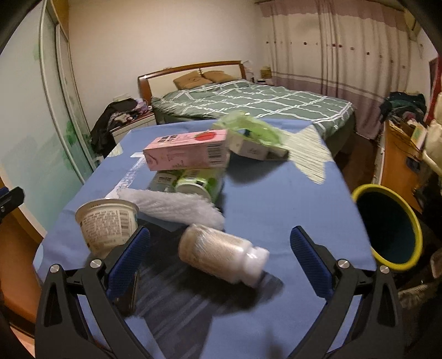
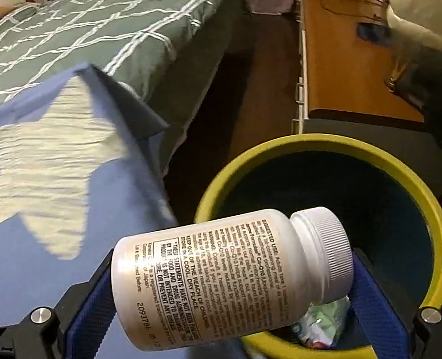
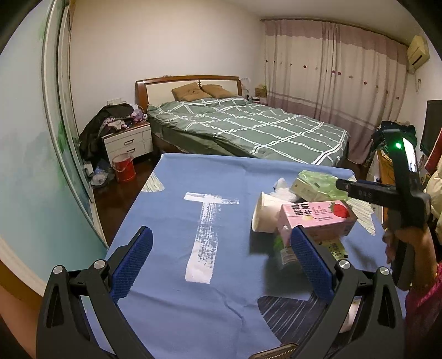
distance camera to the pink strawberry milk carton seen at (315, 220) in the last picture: 19.8 centimeters
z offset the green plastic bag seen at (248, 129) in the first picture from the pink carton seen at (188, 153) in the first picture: 6.7 centimeters
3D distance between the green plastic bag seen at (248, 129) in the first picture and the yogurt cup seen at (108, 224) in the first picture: 26.5 centimeters
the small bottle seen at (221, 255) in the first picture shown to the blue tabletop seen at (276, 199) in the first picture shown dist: 14.3 centimeters
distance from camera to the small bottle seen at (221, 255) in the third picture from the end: 14.2 centimeters
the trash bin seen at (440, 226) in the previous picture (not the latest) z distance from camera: 21.7 centimeters
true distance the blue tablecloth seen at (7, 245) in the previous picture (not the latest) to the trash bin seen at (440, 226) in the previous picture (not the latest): 38.0 centimeters
